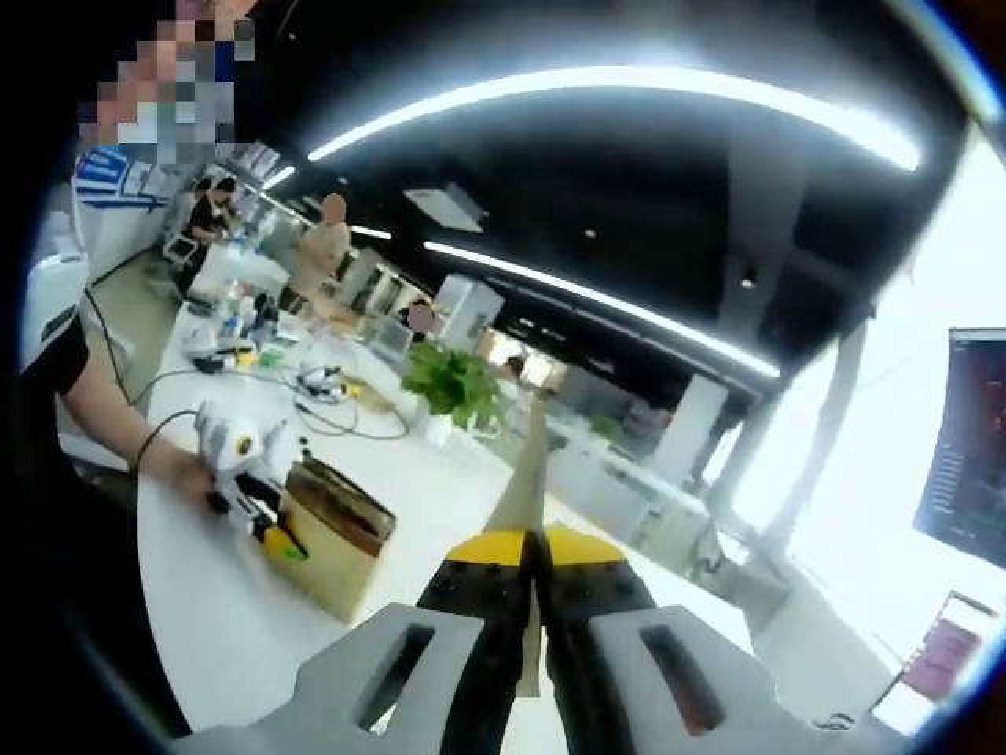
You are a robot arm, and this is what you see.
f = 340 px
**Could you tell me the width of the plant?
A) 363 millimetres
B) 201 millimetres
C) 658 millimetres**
B)

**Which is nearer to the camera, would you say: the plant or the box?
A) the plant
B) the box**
B)

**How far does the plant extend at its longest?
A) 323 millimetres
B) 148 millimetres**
A)

